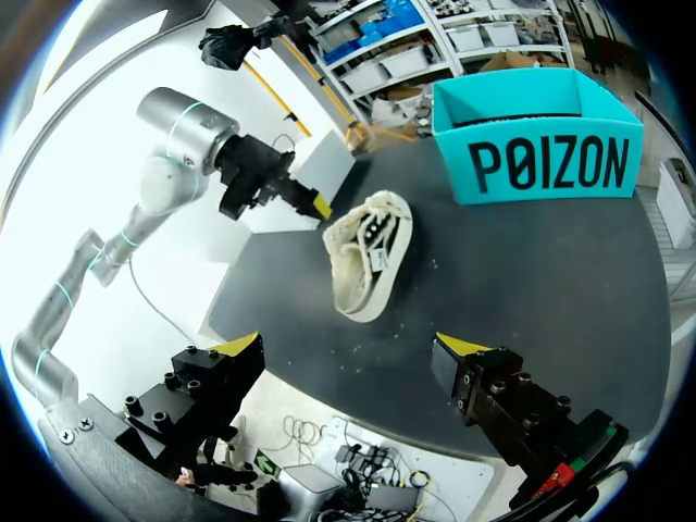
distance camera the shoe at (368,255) About 350 mm.
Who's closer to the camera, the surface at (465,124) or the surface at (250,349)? The surface at (250,349).
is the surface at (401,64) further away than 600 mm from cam Yep.
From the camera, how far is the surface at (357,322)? About 376 mm.
